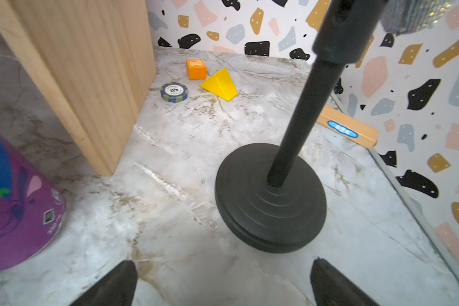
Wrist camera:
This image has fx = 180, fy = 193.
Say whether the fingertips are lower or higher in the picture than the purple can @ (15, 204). Lower.
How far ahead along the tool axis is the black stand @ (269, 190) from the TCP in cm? 8 cm.
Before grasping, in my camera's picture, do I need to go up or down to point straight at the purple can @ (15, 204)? Up.
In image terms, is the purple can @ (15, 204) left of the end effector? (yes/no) Yes.
